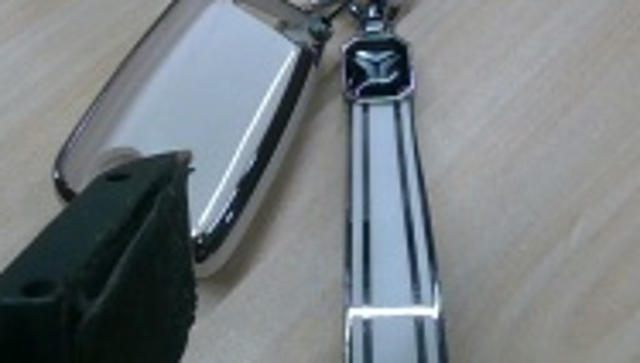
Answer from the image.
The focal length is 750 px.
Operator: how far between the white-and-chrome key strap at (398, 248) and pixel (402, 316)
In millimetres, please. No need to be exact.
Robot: 14
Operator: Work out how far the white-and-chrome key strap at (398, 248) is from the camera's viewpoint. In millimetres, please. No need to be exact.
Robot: 138
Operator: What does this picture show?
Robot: A white key fob with shiny silver edges and a matching strap lie on a light wood-grain surface, with a dark gripper finger at the lower left.
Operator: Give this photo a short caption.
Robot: A key fob and its strap resting on a pale wooden surface.
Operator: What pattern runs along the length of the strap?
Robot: Dark and silvery stripes run lengthwise along the white strap.
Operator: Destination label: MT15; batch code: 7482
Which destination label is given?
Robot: MT15
